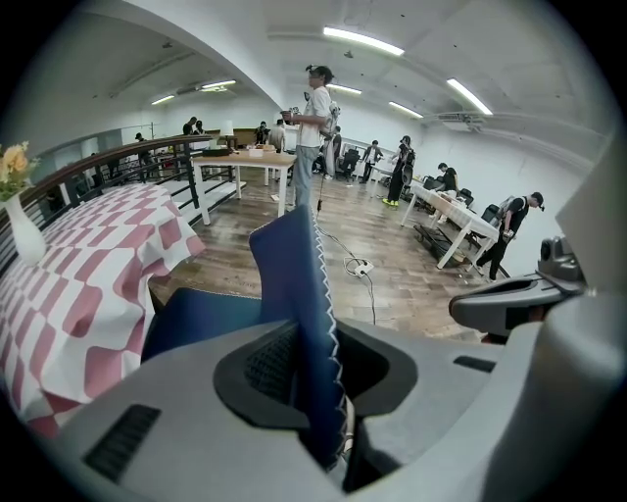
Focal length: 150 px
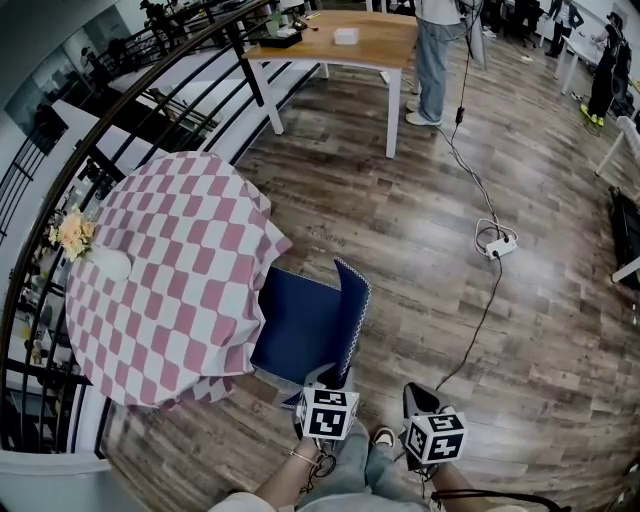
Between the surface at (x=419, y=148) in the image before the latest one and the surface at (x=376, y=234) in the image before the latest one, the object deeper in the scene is the surface at (x=419, y=148) in the image before the latest one.
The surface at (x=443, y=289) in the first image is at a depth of 1.30m.
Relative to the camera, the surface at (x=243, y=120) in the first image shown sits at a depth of 3.94m.
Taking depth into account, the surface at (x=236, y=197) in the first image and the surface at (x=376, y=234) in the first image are 2.26m apart.
